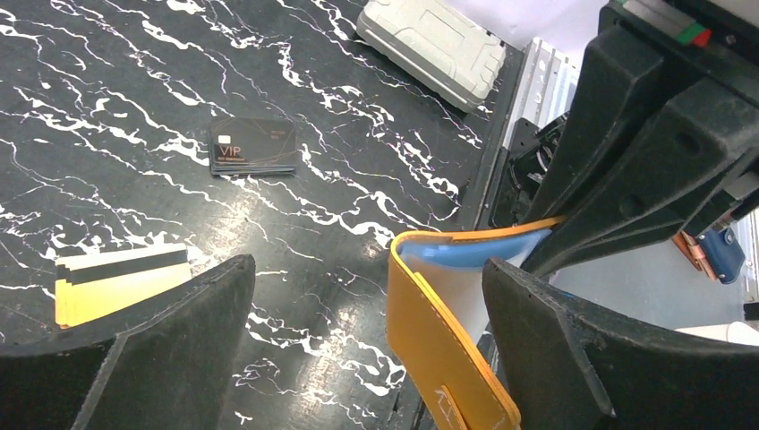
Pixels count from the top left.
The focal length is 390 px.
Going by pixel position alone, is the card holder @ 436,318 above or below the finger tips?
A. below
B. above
A.

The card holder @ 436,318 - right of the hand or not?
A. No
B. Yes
B.

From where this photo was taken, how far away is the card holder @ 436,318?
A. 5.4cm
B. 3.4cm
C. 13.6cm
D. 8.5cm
C.

